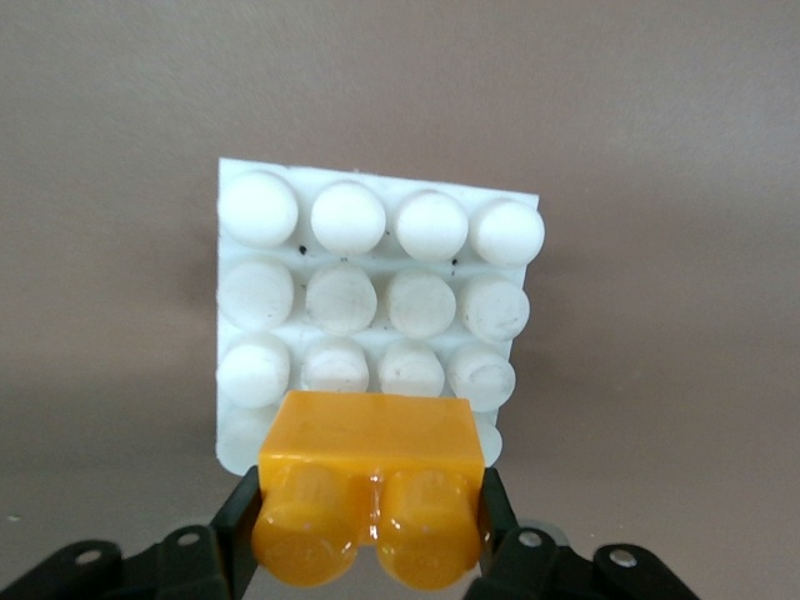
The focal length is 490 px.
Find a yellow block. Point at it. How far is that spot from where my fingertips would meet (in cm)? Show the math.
Where the fingertips would meet: pixel (373, 488), depth ~ 16.4 cm
Yellow block: pixel (370, 481), depth ~ 13.1 cm
Forward = object depth - fingertip depth = 13.1 - 16.4 = -3.3 cm
Right of the fingertips ~ 0.1 cm
Down from the fingertips ~ -1.5 cm
Total distance = sqrt(forward**2 + right**2 + down**2) = sqrt((-3.3)**2 + 0.1**2 + (-1.5)**2) = 3.6 cm
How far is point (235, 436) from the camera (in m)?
0.196
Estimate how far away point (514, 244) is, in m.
0.192
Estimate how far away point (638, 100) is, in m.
0.204
